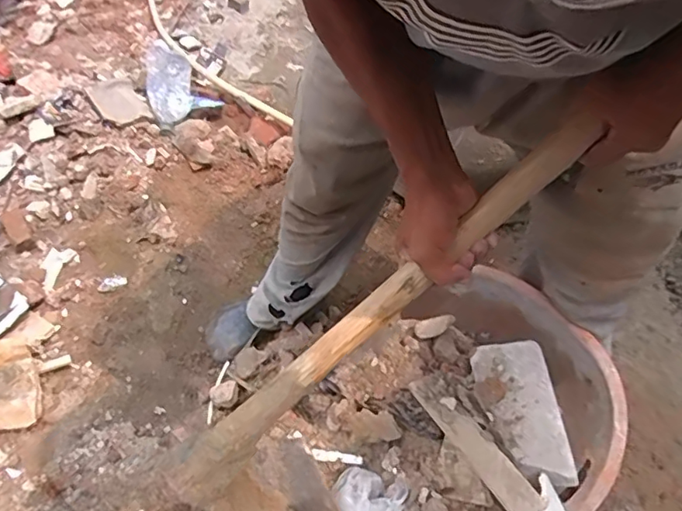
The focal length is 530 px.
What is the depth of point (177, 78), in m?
1.398
